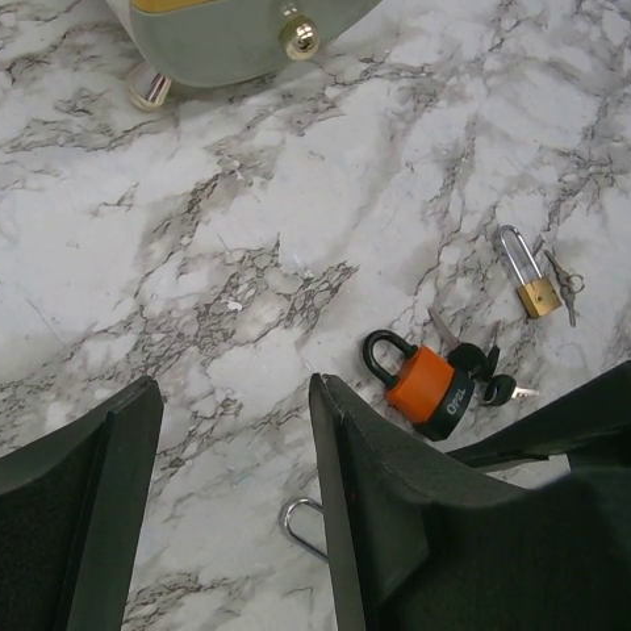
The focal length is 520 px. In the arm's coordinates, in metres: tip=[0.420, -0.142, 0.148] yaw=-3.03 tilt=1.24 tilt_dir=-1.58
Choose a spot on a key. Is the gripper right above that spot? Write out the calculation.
Key: at (467, 355)
Going straight down, the gripper lands at: (157, 439)
Offset right in the image ≈ 0.195 m
Offset up in the image ≈ 0.060 m
Image right, in the arm's axes = (cos(yaw), sin(yaw)) = (cos(-3.03), sin(-3.03)) = (-0.994, -0.111)
Image up, in the arm's axes = (-sin(yaw), cos(yaw)) = (0.111, -0.994)
Move = offset right × image right + offset up × image up = 0.195 × (-0.994, -0.111) + 0.060 × (0.111, -0.994) = (-0.187, -0.081) m
New position = tip + move = (0.420, -0.142) + (-0.187, -0.081) = (0.233, -0.223) m
Distance to move = √((-0.187)² + (-0.081)²) = 0.204 m
Lined up (within 0.02 m)? 0.204 ≥ 0.02, so no
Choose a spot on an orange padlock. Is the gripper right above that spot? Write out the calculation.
Orange padlock: at (429, 391)
Going straight down, the gripper lands at: (157, 439)
Offset right in the image ≈ 0.156 m
Offset up in the image ≈ 0.032 m
Image right, in the arm's axes = (cos(yaw), sin(yaw)) = (cos(-3.03), sin(-3.03)) = (-0.994, -0.111)
Image up, in the arm's axes = (-sin(yaw), cos(yaw)) = (0.111, -0.994)
Move = offset right × image right + offset up × image up = 0.156 × (-0.994, -0.111) + 0.032 × (0.111, -0.994) = (-0.152, -0.049) m
New position = tip + move = (0.420, -0.142) + (-0.152, -0.049) = (0.268, -0.191) m
Distance to move = √((-0.152)² + (-0.049)²) = 0.160 m
Lined up (within 0.02 m)? 0.160 ≥ 0.02, so no
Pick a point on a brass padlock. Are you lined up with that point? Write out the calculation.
Brass padlock: at (537, 292)
Going straight down, the gripper lands at: (157, 439)
Offset right in the image ≈ 0.271 m
Offset up in the image ≈ 0.116 m
Image right, in the arm's axes = (cos(yaw), sin(yaw)) = (cos(-3.03), sin(-3.03)) = (-0.994, -0.111)
Image up, in the arm's axes = (-sin(yaw), cos(yaw)) = (0.111, -0.994)
Move = offset right × image right + offset up × image up = 0.271 × (-0.994, -0.111) + 0.116 × (0.111, -0.994) = (-0.256, -0.145) m
New position = tip + move = (0.420, -0.142) + (-0.256, -0.145) = (0.164, -0.287) m
Distance to move = √((-0.256)² + (-0.145)²) = 0.294 m
Lined up (within 0.02 m)? 0.294 ≥ 0.02, so no
